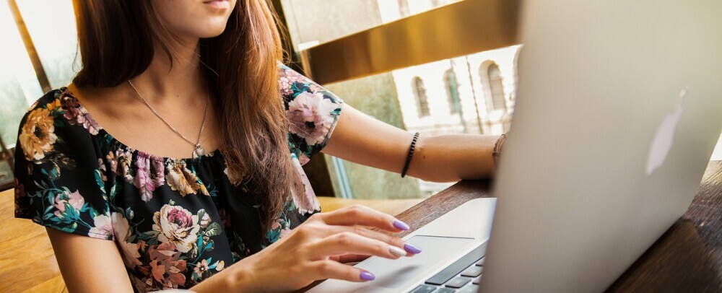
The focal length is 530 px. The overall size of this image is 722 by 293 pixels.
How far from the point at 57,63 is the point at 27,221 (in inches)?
34.1

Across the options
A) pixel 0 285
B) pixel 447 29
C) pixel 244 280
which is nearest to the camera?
pixel 244 280

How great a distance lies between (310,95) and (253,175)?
237 mm

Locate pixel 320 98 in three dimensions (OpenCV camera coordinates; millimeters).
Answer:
(-82, -96, 1055)

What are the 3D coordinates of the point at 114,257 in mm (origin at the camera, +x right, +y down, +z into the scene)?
(-360, 163, 768)

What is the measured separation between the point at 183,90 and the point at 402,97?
71.3 inches

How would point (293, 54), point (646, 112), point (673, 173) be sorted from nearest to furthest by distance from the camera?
point (646, 112)
point (673, 173)
point (293, 54)

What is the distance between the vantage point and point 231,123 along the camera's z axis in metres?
0.94

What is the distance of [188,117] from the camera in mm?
941

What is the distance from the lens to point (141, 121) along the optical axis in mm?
891

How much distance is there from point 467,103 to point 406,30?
194cm

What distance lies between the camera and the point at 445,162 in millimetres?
905

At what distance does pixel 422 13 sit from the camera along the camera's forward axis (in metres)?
1.73

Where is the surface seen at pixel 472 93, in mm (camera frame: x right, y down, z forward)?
(705, -335, 3324)

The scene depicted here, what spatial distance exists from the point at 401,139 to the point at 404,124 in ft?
5.68

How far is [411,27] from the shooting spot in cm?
176

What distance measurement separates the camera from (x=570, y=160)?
9.2 inches

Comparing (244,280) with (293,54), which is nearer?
(244,280)

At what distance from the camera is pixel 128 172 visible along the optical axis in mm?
839

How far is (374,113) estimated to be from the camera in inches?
105

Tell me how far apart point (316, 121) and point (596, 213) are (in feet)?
2.66

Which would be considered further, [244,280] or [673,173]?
[244,280]

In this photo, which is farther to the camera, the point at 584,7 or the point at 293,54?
the point at 293,54
